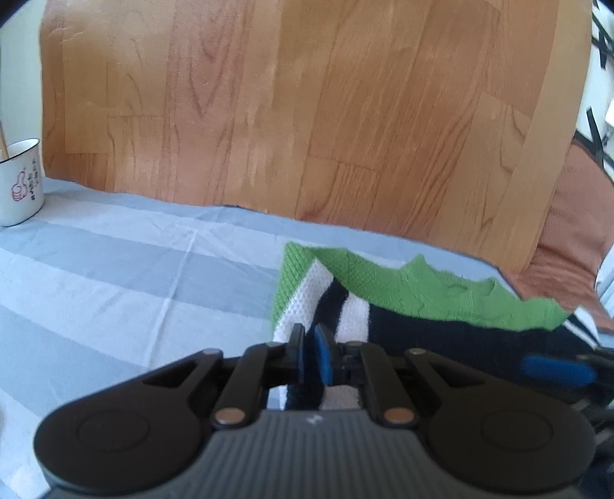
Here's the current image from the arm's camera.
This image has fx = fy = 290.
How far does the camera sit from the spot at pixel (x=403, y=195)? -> 0.318m from the camera.
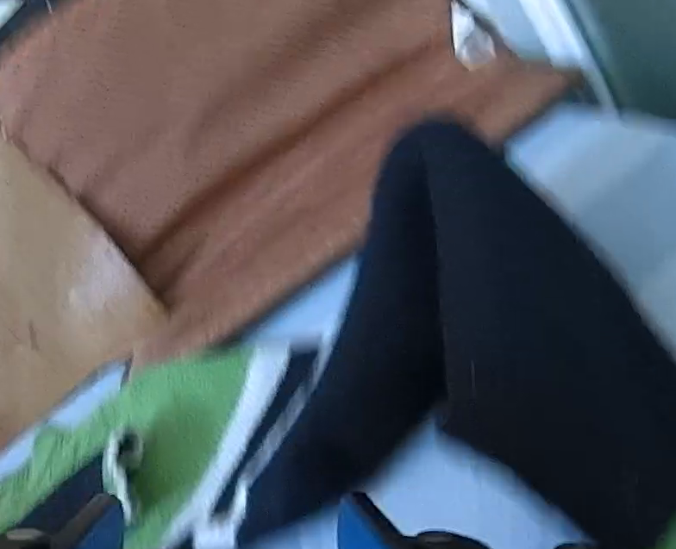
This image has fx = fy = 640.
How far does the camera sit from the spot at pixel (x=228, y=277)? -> 0.362m from the camera.
